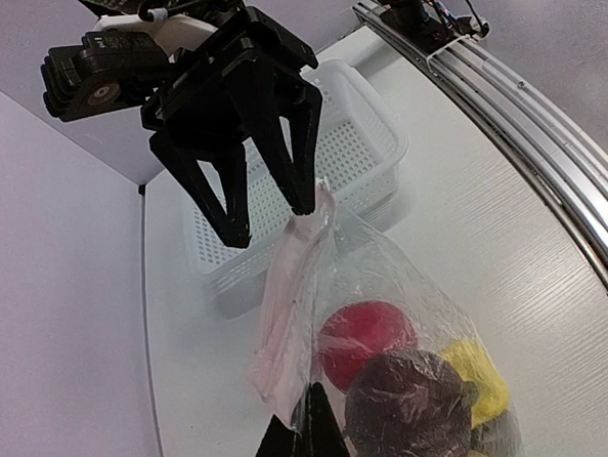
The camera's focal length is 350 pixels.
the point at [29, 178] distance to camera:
567 millimetres
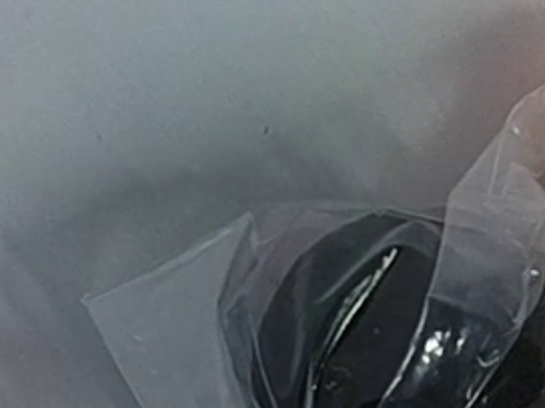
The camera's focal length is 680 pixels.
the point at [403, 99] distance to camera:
169 millimetres
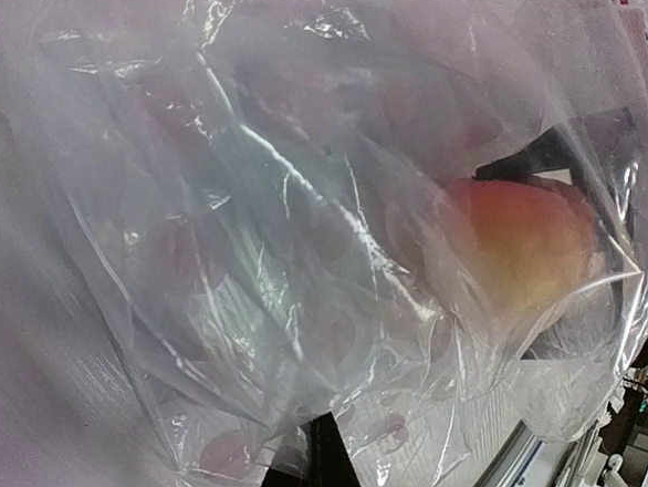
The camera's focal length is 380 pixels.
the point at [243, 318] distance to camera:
120 millimetres
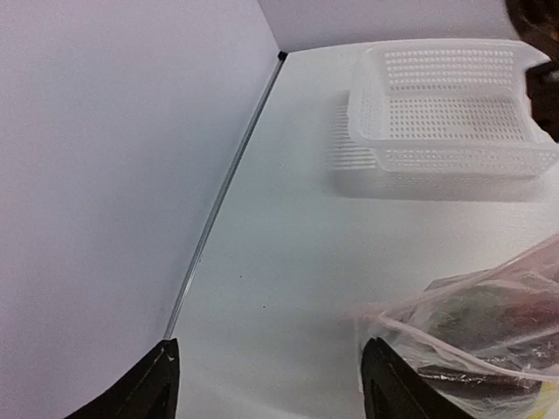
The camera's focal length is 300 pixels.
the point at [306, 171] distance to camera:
511 millimetres
